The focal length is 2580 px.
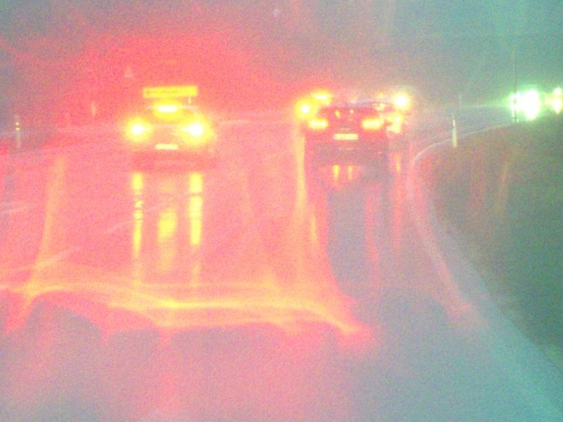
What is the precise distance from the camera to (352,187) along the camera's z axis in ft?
175

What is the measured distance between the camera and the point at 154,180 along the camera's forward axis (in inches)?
2296

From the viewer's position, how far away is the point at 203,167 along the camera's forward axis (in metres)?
58.3

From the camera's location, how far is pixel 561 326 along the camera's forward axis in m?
16.1

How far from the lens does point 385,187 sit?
53195mm

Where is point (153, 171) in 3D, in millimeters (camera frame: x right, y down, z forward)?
(-2878, -884, 58276)

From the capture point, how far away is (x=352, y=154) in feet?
174

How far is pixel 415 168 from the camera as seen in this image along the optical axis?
53114 mm

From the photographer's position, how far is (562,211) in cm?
1624

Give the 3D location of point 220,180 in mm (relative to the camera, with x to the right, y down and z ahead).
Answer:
(-1391, -688, 58449)

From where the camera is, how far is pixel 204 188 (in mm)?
58230
